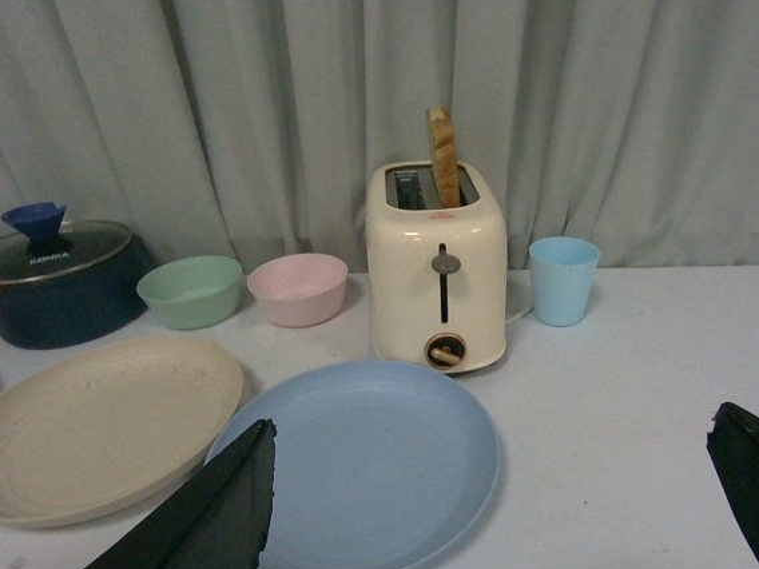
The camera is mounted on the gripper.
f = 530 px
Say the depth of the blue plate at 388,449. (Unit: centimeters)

approx. 44.1 centimeters

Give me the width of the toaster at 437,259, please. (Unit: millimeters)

approx. 126 millimeters

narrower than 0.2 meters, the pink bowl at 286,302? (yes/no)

yes

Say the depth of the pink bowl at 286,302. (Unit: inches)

approx. 23.1 inches

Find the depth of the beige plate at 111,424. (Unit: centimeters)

approx. 47.7 centimeters

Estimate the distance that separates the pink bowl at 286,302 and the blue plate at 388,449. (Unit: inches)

approx. 8.9 inches

